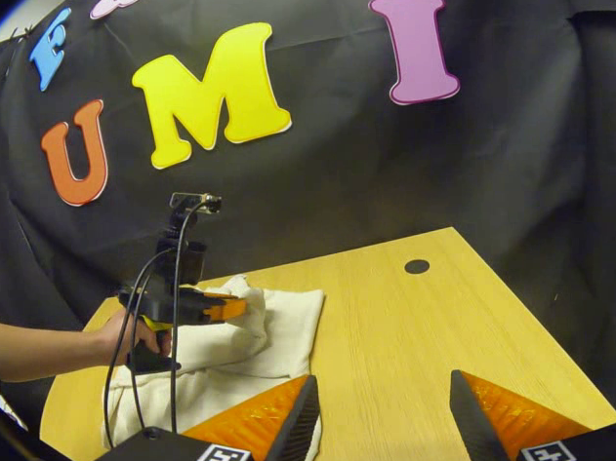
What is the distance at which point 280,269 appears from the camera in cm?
80.9

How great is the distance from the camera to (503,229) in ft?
2.32

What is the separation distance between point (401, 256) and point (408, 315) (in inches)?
8.79

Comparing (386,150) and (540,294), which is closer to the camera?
(386,150)

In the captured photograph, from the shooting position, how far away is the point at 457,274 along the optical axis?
577 mm

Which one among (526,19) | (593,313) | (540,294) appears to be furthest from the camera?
(540,294)

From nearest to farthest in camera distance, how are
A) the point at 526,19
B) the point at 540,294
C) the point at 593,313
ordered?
the point at 526,19 < the point at 593,313 < the point at 540,294

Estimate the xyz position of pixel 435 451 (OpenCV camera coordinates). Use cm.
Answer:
(12.6, 29.4, 25.4)

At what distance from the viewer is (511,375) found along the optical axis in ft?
1.03

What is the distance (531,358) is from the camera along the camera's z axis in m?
0.32

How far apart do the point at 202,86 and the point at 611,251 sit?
1.05 m

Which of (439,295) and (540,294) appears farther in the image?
(540,294)

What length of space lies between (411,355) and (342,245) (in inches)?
16.67

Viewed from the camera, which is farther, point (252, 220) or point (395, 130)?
point (252, 220)

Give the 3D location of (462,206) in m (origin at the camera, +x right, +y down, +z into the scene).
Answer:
(0.383, -0.073, 0.716)

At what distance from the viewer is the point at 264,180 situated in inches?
28.10

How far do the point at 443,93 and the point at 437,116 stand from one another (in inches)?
2.52

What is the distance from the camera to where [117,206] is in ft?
2.48

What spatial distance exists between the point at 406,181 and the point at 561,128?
0.43 m

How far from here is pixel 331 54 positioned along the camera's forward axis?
569 millimetres

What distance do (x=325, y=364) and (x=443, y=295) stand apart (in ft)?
0.85

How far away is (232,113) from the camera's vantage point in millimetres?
641

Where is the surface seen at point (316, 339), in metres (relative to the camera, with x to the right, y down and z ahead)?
(0.008, 0.215, 0.519)
